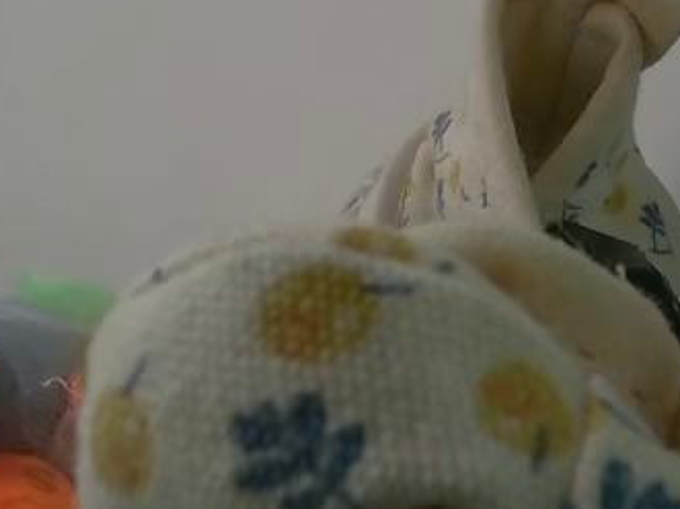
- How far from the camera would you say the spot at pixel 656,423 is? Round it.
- Roughly 7 centimetres.
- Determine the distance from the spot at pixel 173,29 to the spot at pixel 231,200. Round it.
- I'd say 15 centimetres.
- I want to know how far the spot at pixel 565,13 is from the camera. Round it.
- 11 centimetres, roughly.
